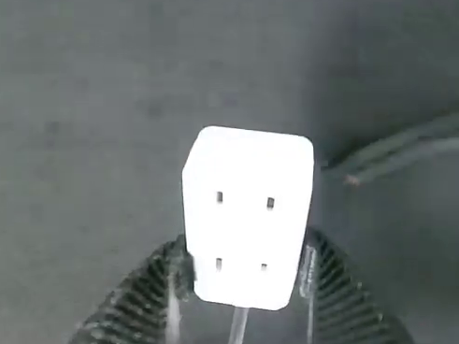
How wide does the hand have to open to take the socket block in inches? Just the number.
1.3
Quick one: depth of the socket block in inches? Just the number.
4.4
